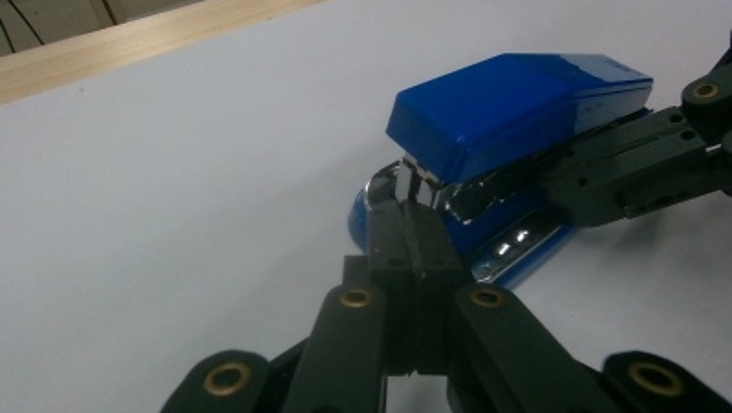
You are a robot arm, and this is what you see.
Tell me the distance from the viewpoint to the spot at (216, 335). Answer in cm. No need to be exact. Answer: 11 centimeters
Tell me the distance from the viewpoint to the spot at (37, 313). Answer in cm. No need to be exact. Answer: 12 centimeters
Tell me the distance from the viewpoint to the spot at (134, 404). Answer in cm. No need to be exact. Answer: 10 centimeters
